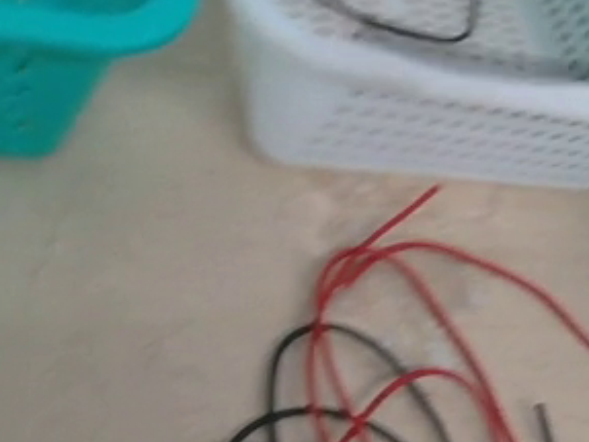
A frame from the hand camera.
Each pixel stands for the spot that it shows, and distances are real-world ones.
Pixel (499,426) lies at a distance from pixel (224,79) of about 20.8 centimetres.
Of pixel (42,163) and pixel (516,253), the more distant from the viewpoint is pixel (516,253).
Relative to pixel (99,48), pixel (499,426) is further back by 8.7 centimetres.
